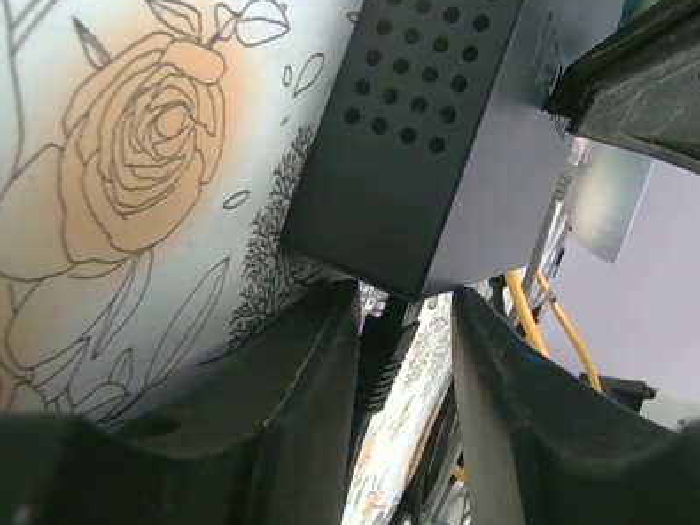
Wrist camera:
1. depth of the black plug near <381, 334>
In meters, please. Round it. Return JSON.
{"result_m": 0.14}
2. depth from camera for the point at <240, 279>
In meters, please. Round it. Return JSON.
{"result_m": 0.11}
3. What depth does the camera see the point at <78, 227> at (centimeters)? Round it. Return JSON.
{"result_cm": 7}
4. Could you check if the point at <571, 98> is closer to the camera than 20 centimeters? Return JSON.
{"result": true}
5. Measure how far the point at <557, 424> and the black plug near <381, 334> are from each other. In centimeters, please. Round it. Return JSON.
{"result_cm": 7}
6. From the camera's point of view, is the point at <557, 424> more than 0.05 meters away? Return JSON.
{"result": true}
